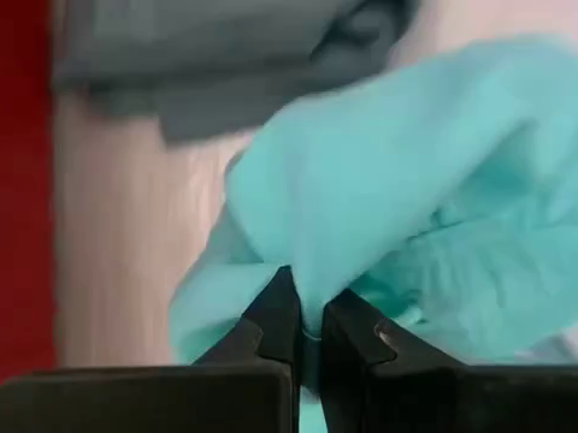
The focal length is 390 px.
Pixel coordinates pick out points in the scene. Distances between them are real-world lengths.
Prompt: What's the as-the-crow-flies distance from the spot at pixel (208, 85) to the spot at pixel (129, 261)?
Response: I'd say 15.4 centimeters.

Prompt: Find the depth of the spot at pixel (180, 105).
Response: 31.3 centimeters.

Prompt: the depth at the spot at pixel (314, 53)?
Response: Looks like 30.9 centimeters.

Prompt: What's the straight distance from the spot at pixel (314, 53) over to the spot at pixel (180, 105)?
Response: Somewhere around 11.5 centimeters.

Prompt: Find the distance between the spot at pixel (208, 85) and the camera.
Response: The spot at pixel (208, 85) sits about 31.3 centimeters away.

